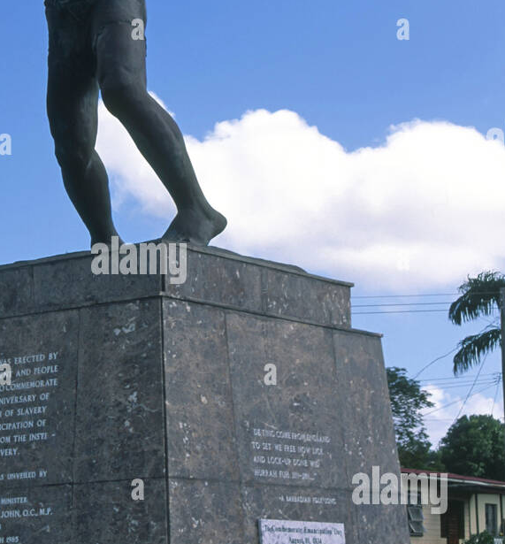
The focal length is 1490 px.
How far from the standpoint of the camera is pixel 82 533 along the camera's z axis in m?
8.53

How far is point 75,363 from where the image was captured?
29.2 ft

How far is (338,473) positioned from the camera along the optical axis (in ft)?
31.5

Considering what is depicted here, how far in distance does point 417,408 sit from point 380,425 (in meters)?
55.8

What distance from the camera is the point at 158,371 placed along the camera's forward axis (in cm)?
858

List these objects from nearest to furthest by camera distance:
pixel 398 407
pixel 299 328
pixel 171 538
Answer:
pixel 171 538 < pixel 299 328 < pixel 398 407

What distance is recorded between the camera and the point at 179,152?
9.58m

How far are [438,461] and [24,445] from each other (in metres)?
57.2

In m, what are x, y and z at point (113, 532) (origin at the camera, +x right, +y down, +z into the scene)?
(-0.79, 1.48, 8.42)

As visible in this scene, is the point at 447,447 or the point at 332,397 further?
the point at 447,447

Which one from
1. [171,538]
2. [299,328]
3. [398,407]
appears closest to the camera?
[171,538]

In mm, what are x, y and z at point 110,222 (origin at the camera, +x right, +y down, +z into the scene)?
(-938, -329, 9880)

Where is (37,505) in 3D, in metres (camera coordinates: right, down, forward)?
(-1.27, 1.39, 8.78)

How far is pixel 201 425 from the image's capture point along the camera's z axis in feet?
28.5

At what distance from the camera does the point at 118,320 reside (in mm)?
8820

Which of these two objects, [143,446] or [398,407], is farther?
[398,407]

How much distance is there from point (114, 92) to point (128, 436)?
2.23 meters

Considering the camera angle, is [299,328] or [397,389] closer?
[299,328]

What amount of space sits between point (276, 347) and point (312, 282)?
2.76ft

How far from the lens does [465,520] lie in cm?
5208

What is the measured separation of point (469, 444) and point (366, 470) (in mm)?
56389

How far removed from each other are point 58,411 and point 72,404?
0.36ft

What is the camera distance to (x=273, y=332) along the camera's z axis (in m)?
9.50
